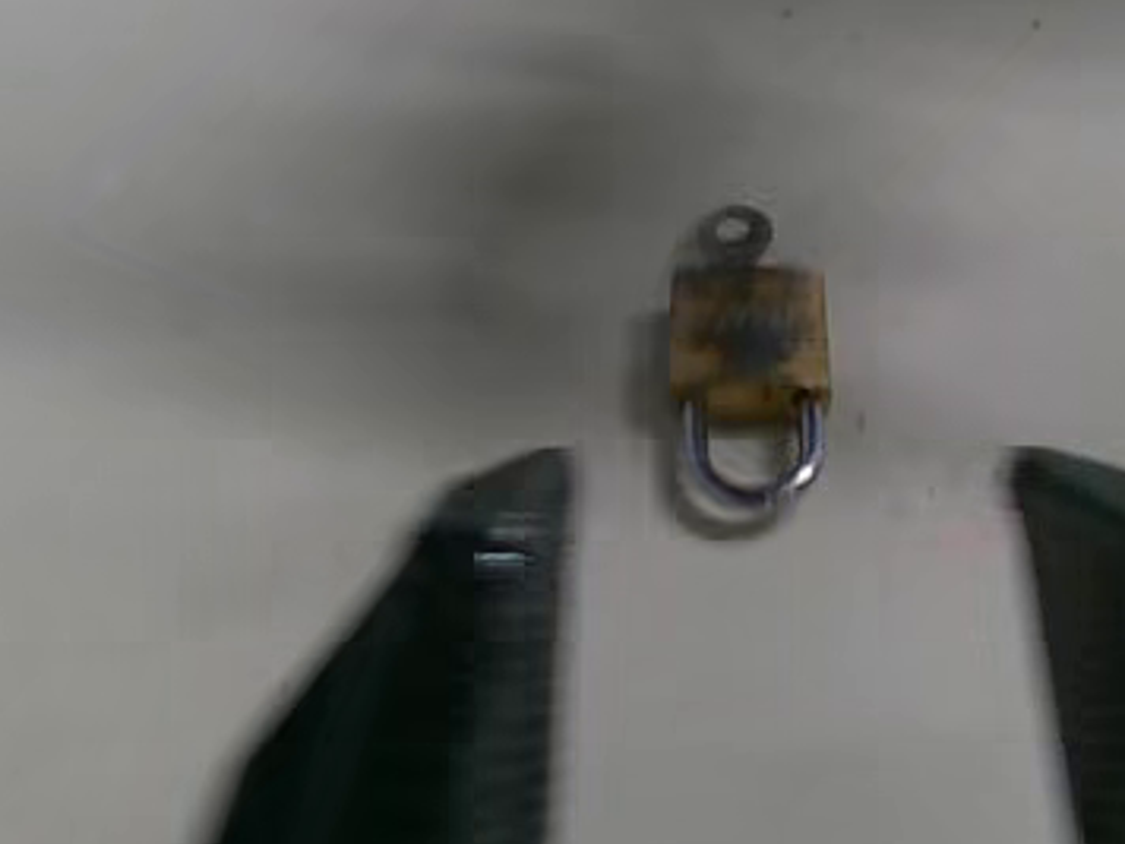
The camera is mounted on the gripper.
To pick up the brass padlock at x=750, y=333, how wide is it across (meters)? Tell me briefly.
The brass padlock at x=750, y=333 measures 0.022 m across.

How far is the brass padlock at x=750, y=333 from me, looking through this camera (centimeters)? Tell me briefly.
In camera coordinates, the brass padlock at x=750, y=333 has a depth of 17.7 cm.

